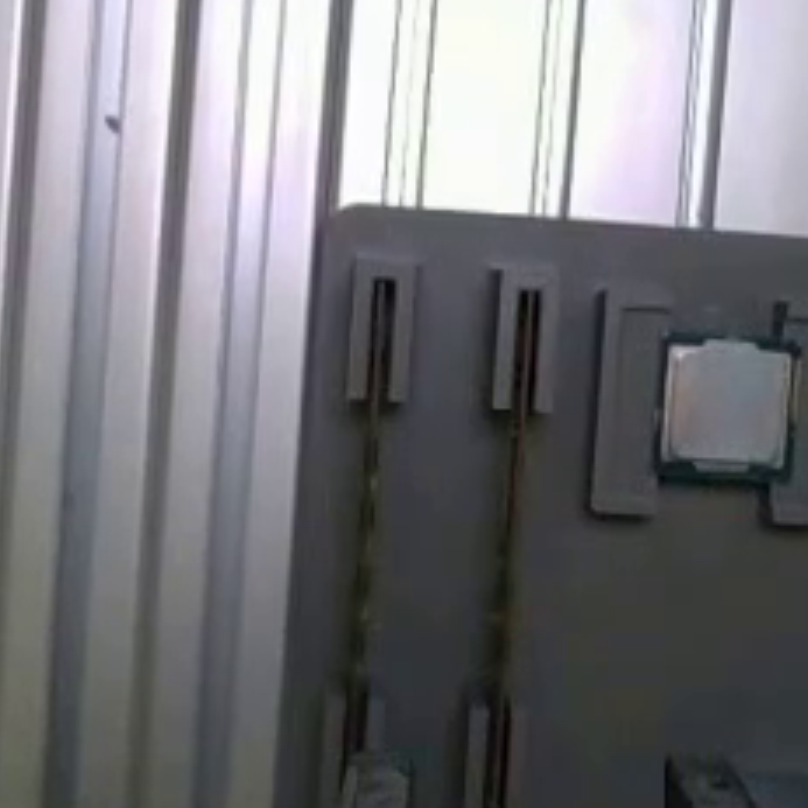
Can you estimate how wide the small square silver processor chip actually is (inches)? 1.3 inches
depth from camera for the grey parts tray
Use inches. 14.4 inches
